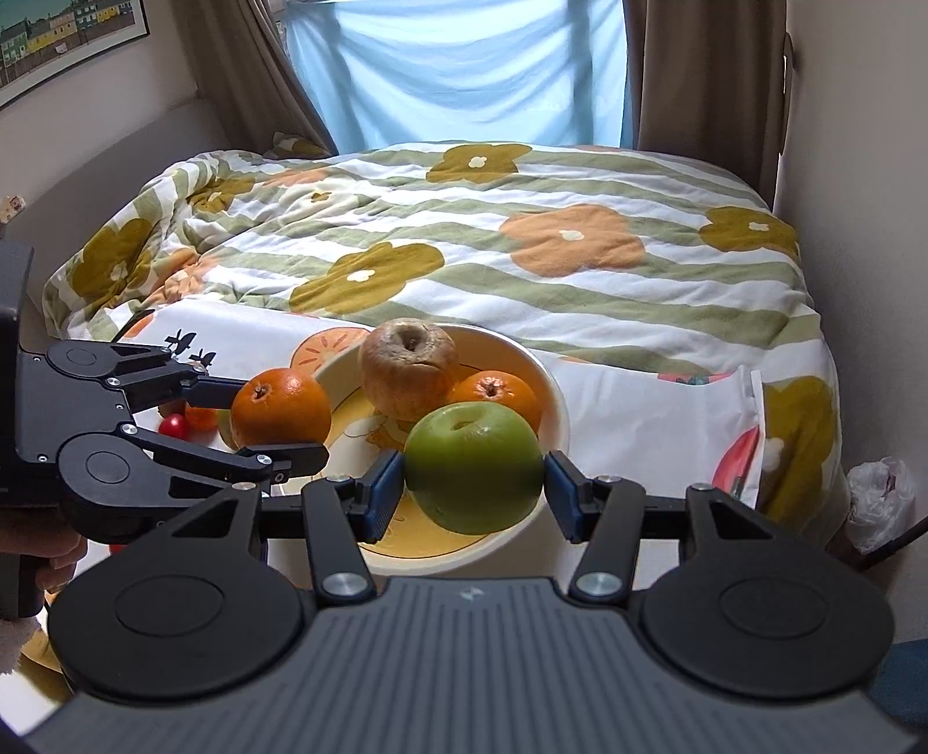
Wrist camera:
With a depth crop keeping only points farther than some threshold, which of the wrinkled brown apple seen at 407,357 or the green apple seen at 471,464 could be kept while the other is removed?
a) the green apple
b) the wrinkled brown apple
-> b)
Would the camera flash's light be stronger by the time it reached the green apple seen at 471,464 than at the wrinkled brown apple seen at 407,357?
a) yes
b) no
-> a)
